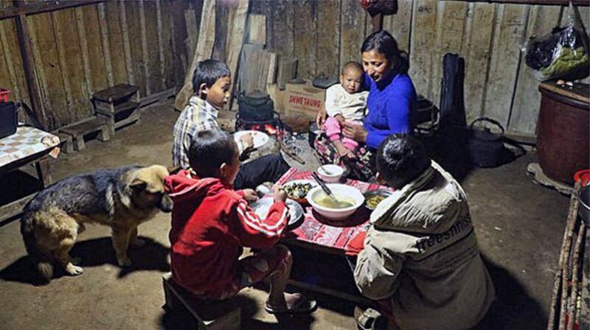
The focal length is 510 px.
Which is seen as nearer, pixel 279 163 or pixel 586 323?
pixel 586 323

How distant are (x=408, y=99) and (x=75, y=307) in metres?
3.12

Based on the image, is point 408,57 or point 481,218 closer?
point 481,218

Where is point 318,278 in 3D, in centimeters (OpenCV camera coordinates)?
(19, 88, 396)

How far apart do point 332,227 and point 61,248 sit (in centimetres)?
215

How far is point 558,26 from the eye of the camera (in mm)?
5664

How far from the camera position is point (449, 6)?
6.09 m

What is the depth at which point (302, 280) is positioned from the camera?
12.9 feet

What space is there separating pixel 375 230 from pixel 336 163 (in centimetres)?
202

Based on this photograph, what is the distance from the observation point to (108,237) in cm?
471

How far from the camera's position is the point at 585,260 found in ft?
11.2

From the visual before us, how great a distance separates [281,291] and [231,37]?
4.57m

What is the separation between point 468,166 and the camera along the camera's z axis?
5.96 m

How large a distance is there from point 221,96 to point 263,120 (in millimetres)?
2304

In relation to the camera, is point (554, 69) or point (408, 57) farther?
point (408, 57)

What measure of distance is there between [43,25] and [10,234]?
279cm

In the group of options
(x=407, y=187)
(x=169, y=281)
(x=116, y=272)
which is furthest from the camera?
(x=116, y=272)

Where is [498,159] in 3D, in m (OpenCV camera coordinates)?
(2.39, -0.06, 5.96)

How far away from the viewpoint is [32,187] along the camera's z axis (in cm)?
561

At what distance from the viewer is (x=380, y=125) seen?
177 inches

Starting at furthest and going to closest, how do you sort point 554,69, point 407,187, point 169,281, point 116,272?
point 554,69 > point 116,272 > point 169,281 > point 407,187

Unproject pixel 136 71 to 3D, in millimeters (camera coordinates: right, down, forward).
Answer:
(-2355, -1382, 7520)

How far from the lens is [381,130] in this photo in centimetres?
449
